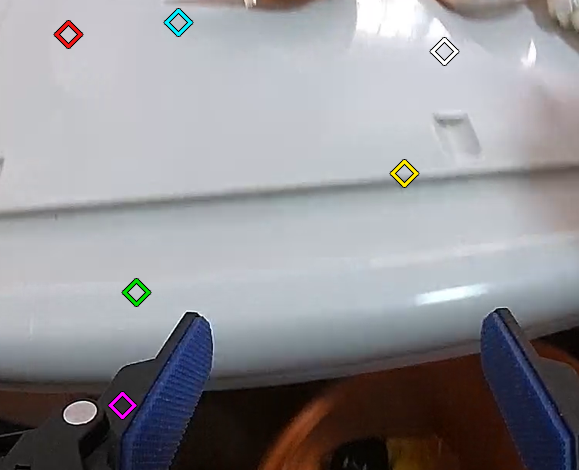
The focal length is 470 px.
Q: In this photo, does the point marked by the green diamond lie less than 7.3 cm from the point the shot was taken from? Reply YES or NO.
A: NO
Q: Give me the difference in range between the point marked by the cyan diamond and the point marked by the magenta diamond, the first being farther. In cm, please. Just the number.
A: 16.0
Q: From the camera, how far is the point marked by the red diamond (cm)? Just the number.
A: 24.0
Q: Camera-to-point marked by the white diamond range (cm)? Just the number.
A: 23.8
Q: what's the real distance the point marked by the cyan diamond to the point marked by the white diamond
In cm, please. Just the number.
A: 15.0
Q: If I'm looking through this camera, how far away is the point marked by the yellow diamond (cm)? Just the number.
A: 19.7
